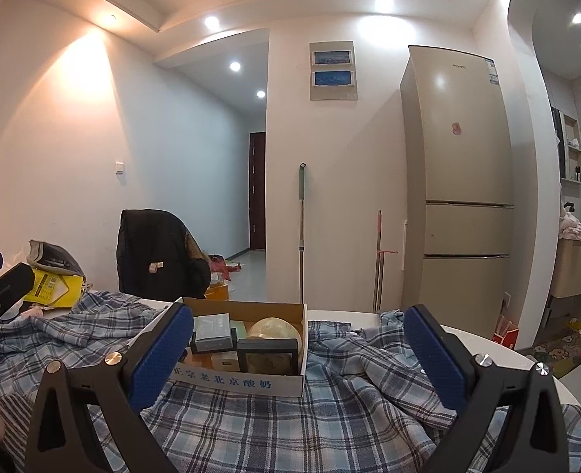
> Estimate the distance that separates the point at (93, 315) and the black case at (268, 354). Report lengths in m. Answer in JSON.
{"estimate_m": 0.391}
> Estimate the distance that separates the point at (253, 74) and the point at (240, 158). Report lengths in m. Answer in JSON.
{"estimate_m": 1.742}
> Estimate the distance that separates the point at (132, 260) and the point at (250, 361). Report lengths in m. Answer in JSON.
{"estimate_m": 1.429}
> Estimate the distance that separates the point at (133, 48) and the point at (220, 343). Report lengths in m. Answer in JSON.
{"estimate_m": 2.618}
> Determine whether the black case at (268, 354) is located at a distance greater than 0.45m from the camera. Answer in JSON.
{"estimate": false}
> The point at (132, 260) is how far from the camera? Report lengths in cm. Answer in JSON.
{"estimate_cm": 133.7}
